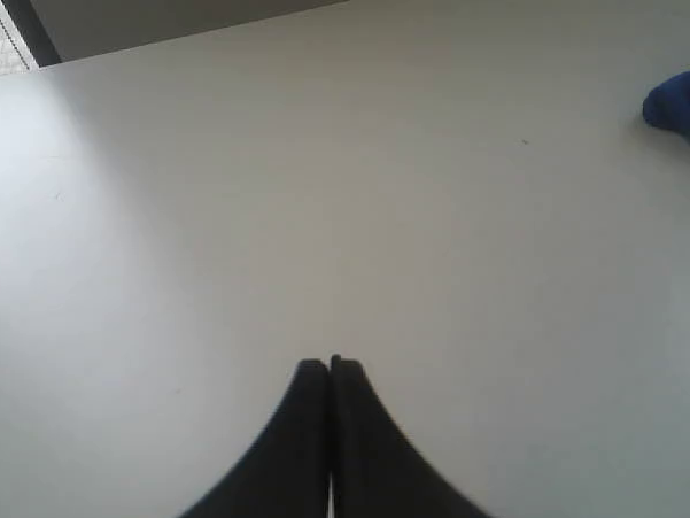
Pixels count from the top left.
Only counting the approach direction, the towel near column 671, row 106 is forward of the fingertip plane by 0.26 m.
The lateral move that lines the hand up with the towel near column 671, row 106 is 0.21 m to the right.
To line up on the towel near column 671, row 106, the camera view shows the gripper should go up.
